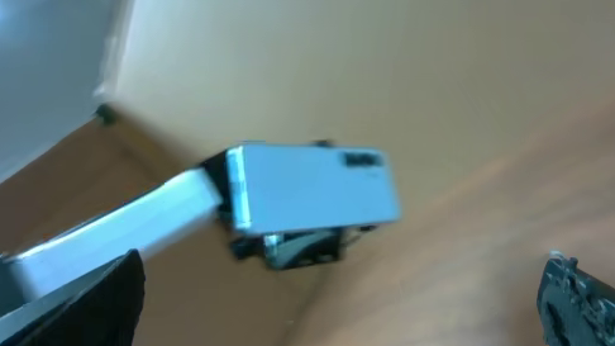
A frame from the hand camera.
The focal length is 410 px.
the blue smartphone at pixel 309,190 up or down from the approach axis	Down.
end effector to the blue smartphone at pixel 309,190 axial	20.6 centimeters.
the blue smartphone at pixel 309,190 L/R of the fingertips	Left.
